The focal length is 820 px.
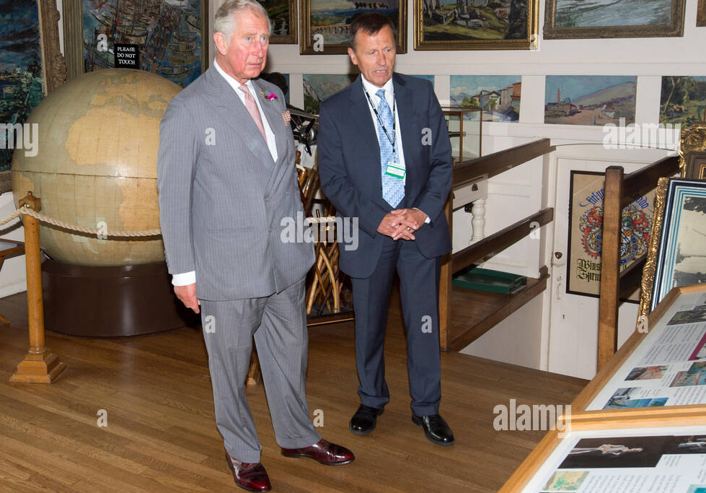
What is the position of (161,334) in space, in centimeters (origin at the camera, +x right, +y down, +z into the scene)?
(-142, 65, 602)

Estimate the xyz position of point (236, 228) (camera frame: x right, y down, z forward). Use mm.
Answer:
(-489, -75, 3417)

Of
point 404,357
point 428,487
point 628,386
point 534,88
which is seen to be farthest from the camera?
point 534,88

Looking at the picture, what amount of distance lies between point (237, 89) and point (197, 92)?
6.9 inches

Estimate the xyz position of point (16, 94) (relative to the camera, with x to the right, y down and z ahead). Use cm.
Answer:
(-289, -130, 695)

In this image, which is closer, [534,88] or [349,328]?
[349,328]

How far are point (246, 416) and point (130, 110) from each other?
111 inches

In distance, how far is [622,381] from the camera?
2.53 metres

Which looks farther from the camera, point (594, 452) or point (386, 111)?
point (386, 111)

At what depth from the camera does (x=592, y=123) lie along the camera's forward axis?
23.9ft

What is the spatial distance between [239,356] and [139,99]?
283cm

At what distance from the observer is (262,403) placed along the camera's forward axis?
4.85 m

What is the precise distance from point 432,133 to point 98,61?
4.74 meters

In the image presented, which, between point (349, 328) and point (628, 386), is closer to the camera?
point (628, 386)

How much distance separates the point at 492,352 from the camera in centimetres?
752

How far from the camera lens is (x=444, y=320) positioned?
575 centimetres

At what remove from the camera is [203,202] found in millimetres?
3423

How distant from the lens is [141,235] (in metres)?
5.26

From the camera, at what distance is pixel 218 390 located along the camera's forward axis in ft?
11.9

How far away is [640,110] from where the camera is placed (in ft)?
23.0

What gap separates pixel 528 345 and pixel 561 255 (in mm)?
927

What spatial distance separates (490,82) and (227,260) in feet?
16.3

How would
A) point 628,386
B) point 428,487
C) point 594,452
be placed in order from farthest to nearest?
point 428,487, point 628,386, point 594,452
